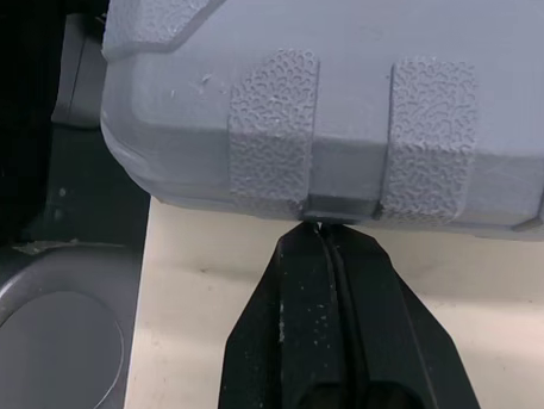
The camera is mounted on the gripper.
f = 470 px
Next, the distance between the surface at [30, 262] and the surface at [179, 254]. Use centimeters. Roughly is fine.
About 12 centimeters apart.
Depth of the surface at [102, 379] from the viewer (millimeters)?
It's about 213 millimeters away.
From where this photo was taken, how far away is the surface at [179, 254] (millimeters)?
Depth: 116 millimeters.
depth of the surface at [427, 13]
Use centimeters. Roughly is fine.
About 7 centimeters.
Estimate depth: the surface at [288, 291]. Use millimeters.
Roughly 67 millimeters.
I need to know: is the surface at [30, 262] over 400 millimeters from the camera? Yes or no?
no
